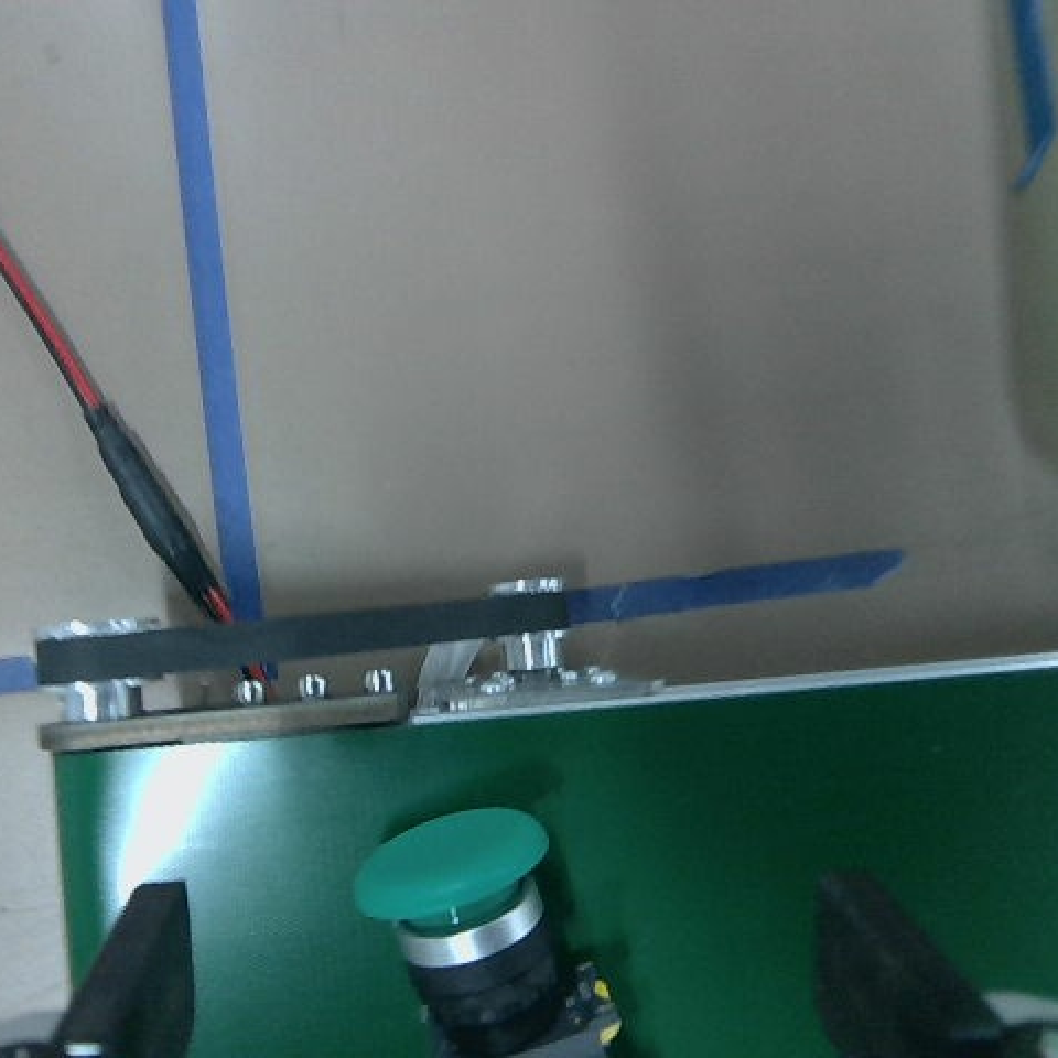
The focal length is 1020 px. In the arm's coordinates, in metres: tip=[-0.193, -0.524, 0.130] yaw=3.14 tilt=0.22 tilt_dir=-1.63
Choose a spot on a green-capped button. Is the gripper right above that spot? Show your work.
Green-capped button: at (448, 871)
Where the gripper would land: (473, 835)
Gap right in the image ≈ -0.005 m
Gap up in the image ≈ -0.007 m
Image right, in the arm's axes = (cos(yaw), sin(yaw)) = (cos(3.14), sin(3.14)) = (-1.000, 0.002)
Image up, in the arm's axes = (-sin(yaw), cos(yaw)) = (-0.002, -1.000)
Move = gap right · image right + gap up · image up = -0.005 · (-1.000, 0.002) + (-0.007) · (-0.002, -1.000) = (0.005, 0.007) m
Target = tip + move = (-0.193, -0.524) + (0.005, 0.007) = (-0.188, -0.517) m
Distance to move = √(0.005² + 0.007²) = 0.009 m
Lined up (within 0.02 m)? 0.009 < 0.02, so yes
